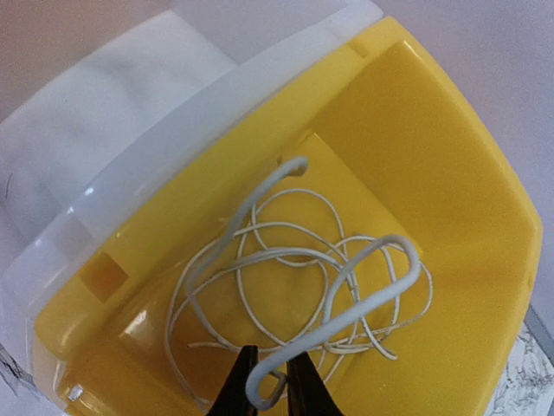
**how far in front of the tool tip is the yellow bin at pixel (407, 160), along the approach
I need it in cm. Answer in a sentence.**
To be level with the yellow bin at pixel (407, 160), the gripper must still advance 5.1 centimetres.

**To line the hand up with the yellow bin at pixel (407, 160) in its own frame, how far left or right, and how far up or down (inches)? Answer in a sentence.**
In the gripper's own frame, pointing the fingers straight at the yellow bin at pixel (407, 160) calls for a shift of 2.2 inches right and 2.1 inches up.

